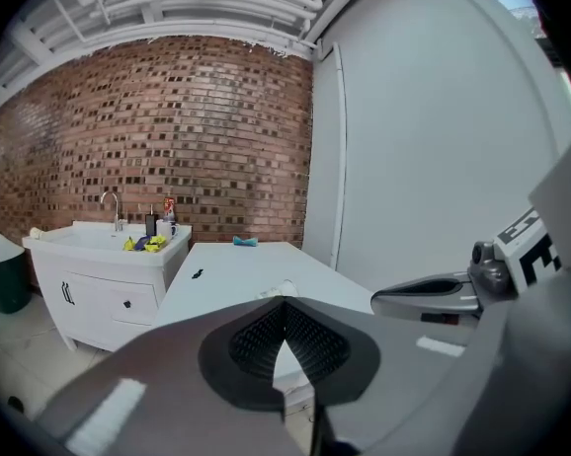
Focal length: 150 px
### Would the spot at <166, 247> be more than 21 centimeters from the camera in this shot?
yes

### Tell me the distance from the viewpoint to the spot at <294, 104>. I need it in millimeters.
996 millimeters

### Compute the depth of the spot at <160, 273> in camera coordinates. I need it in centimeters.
46.2 centimeters

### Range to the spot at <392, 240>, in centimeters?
53.9 centimeters

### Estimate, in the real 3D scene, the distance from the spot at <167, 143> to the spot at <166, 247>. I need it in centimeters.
72.0 centimeters

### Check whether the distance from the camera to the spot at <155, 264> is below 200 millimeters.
no

